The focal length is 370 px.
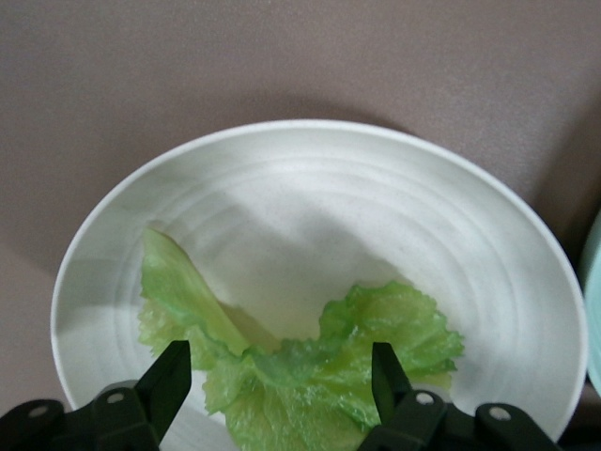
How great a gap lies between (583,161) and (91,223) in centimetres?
18.9

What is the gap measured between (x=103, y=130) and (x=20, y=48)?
40 millimetres

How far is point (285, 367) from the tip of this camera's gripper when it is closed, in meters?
0.005

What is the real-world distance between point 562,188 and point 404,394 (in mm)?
105

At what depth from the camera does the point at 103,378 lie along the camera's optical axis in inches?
6.78

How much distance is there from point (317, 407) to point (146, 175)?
5.17 inches

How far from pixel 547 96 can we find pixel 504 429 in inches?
4.57

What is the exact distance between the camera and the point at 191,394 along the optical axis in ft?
0.624

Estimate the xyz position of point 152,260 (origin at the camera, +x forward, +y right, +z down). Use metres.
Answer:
(0.154, -0.064, 0.013)

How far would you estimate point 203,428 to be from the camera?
0.193 metres

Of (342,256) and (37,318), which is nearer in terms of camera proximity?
(342,256)

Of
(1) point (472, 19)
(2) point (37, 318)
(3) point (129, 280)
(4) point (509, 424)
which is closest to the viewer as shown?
(4) point (509, 424)

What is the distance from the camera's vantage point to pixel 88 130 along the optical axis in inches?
5.89

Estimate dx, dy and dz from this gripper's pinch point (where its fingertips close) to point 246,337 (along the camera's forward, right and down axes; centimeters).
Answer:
(1.2, -1.7, -1.0)

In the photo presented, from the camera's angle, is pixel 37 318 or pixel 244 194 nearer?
pixel 244 194

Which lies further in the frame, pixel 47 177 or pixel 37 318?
pixel 37 318

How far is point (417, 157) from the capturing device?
4.75 inches

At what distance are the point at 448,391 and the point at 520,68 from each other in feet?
0.468

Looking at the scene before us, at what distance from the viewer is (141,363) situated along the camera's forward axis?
0.583 ft

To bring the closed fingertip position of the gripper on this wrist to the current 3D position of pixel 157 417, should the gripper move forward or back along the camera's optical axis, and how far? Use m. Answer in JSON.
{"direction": "back", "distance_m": 0.043}

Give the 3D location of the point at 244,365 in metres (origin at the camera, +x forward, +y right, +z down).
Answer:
(0.168, -0.027, 0.063)

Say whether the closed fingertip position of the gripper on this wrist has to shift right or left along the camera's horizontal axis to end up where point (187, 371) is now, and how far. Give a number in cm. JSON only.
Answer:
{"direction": "left", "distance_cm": 3.9}

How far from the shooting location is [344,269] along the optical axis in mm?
160

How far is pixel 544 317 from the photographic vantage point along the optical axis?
145mm

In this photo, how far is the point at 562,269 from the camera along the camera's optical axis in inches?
5.08

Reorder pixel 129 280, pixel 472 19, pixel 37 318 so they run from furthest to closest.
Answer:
pixel 37 318 > pixel 129 280 > pixel 472 19

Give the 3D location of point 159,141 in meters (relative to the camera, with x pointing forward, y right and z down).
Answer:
(0.150, -0.060, -0.036)
